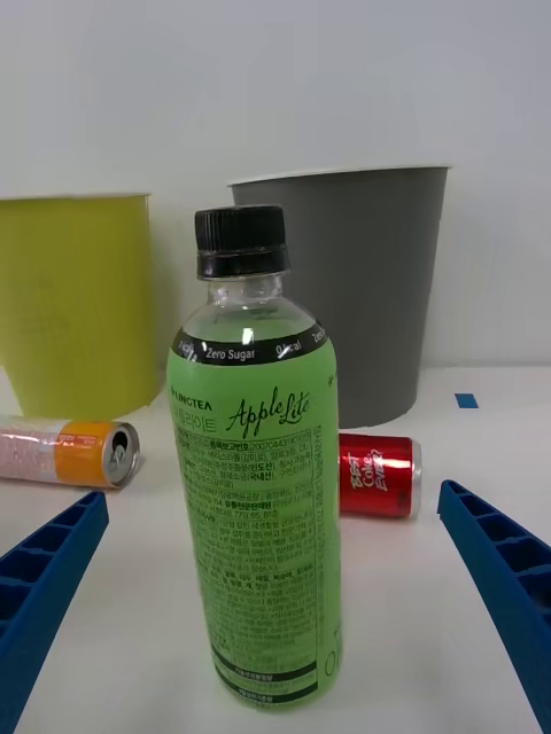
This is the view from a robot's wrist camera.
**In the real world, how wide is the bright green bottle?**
2.3 inches.

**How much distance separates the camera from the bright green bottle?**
5.9 inches.

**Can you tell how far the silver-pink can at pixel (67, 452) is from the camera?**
13.7 inches.

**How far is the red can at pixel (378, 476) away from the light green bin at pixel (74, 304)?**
12.5 inches.

